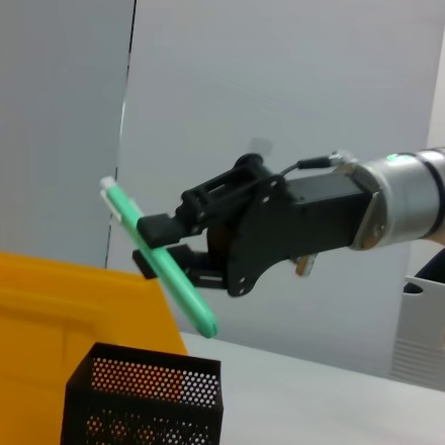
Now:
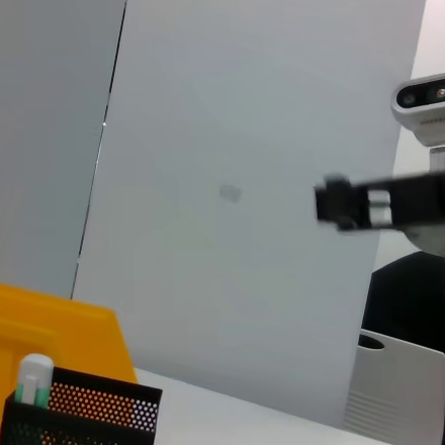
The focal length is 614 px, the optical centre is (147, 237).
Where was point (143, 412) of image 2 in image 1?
[201, 384]
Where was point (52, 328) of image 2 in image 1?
[95, 299]
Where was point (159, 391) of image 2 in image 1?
[217, 363]
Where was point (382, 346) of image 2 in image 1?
[421, 290]
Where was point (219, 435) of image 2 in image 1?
[271, 395]
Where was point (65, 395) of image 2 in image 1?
[122, 373]
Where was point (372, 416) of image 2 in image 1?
[414, 360]
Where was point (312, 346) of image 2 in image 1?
[356, 298]
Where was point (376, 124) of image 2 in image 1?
[415, 62]
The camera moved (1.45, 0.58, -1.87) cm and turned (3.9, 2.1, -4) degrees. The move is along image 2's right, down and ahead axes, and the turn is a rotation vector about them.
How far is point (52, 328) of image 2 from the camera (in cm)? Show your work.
Same point in image 1: (95, 299)
Lens distortion: small
With the camera's turn undone = (95, 299) rotated by (-3.9, -2.1, 4) degrees = (66, 337)
Disparity in x = 66 - 52 = 14 px
Pixels from centre = 66 - 147 = -81 px
Depth = (focal length · move right - pixels from centre · move ahead) / disparity = (614 · 1.45 - (-81) · (-1.87)) / 14 = (890.3 - 151.47) / 14 = 738.83 / 14 = 52.8 cm
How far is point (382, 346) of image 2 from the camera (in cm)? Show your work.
Same point in image 1: (421, 290)
Lens distortion: small
With the camera's turn undone = (421, 290) rotated by (-3.9, -2.1, 4) degrees = (391, 349)
Disparity in x = 391 - 382 = 9 px, too small to triangulate
Depth by eye ≈ 155.5 cm
